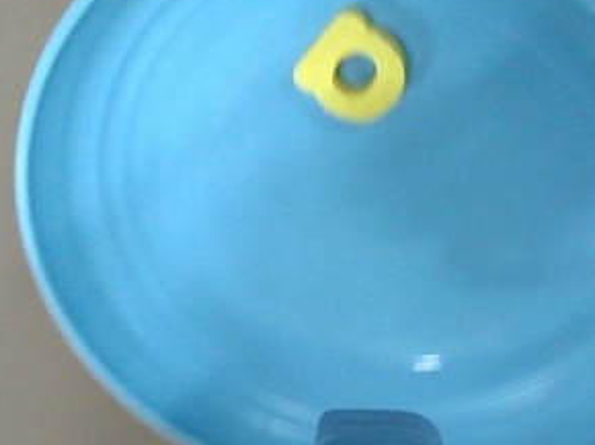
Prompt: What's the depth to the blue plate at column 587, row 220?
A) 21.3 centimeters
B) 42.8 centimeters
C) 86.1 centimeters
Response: A

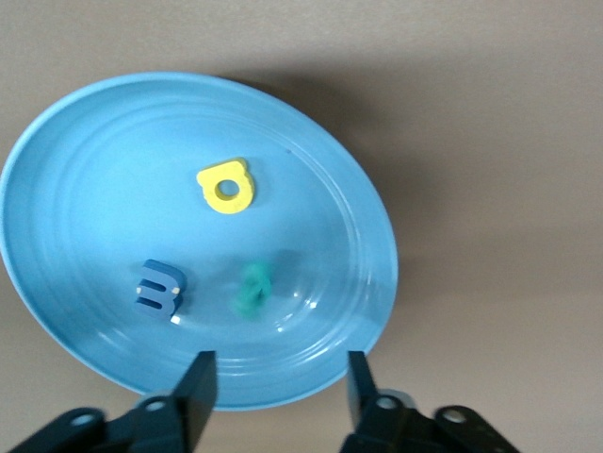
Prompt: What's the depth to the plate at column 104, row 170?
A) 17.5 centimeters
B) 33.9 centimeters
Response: A

